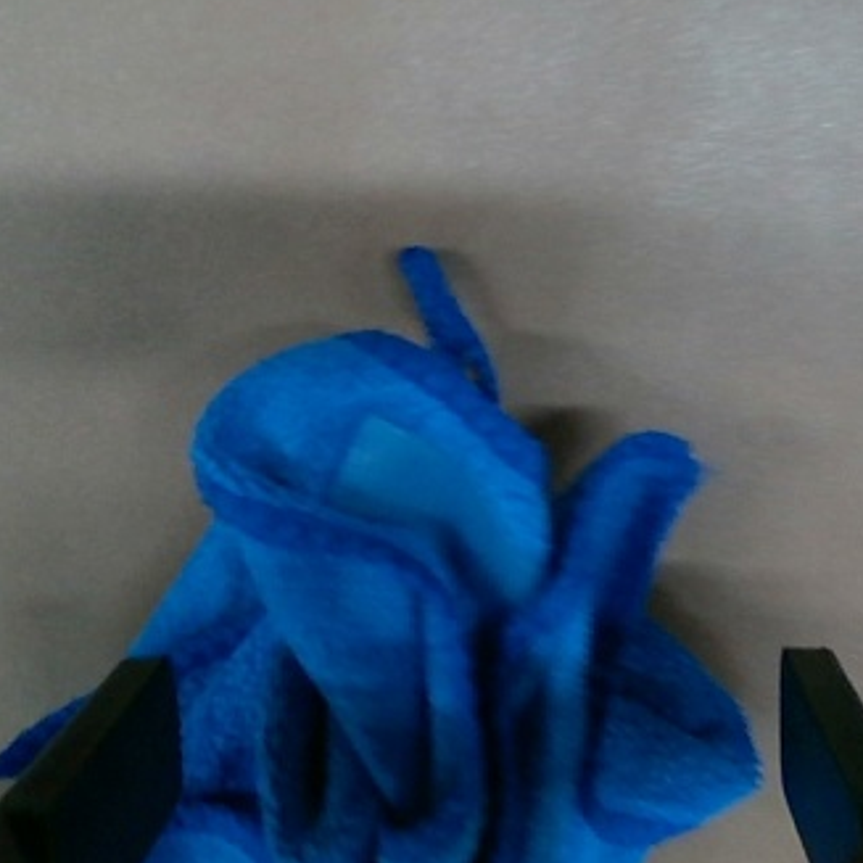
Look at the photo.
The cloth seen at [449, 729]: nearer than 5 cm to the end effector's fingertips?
yes
